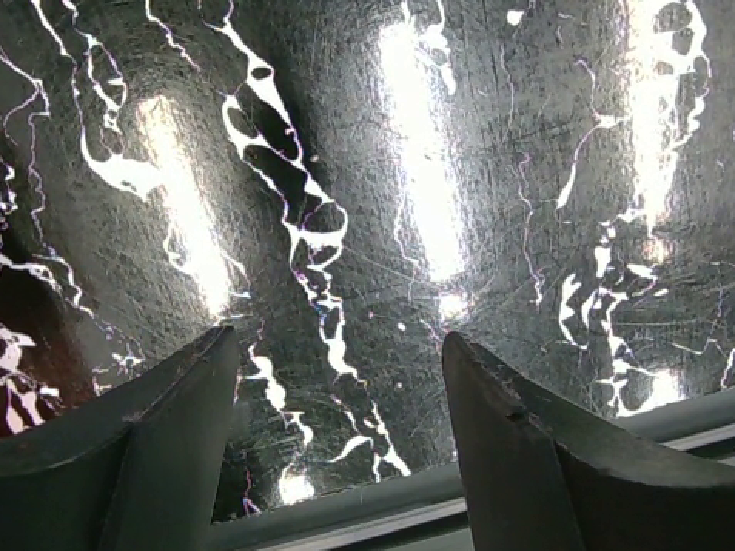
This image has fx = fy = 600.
What's the depth to point (x=432, y=251)?
A) 145 mm B) 256 mm
B
What distance is point (x=134, y=173) from the camera at?
A) 227 mm B) 407 mm
A
Judging by depth only, is point (x=367, y=239) nearer to the viewer than point (x=124, y=86)?
A) Yes B) No
B
please estimate depth for point (x=60, y=427)
A) 83 mm B) 42 mm
A
